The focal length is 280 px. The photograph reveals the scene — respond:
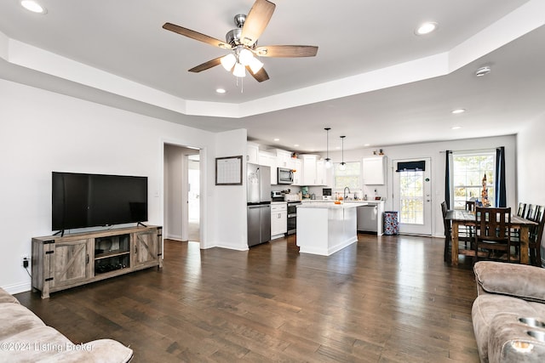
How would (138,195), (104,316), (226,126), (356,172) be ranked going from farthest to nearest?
(356,172) → (226,126) → (138,195) → (104,316)

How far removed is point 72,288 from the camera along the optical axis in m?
3.42

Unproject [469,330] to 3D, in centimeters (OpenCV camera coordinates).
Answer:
(169, 128, 237)

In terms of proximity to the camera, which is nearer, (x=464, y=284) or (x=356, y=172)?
(x=464, y=284)

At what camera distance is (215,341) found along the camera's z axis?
87.9 inches

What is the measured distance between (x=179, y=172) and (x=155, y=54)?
378 centimetres

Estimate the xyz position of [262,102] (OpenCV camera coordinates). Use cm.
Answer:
(-16, -128, 449)

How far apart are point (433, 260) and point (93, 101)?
231 inches

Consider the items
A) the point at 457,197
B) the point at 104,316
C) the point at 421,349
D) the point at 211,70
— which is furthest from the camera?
the point at 457,197

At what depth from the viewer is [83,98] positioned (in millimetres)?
3781

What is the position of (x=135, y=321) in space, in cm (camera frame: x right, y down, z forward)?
(-126, 130, 256)

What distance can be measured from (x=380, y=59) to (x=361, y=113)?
139 cm

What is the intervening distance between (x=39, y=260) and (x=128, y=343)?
1826 millimetres

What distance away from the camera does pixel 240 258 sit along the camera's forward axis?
493 centimetres

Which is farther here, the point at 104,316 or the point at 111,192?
the point at 111,192

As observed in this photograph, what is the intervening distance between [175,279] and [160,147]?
7.57 ft

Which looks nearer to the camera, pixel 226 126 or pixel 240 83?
pixel 240 83

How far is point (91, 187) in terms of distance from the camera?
12.1 ft

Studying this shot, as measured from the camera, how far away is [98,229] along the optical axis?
3893 mm

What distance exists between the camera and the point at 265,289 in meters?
3.37

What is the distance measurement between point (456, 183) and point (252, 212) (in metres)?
5.25

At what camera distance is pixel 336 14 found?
7.77 feet

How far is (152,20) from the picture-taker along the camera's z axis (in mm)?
2473
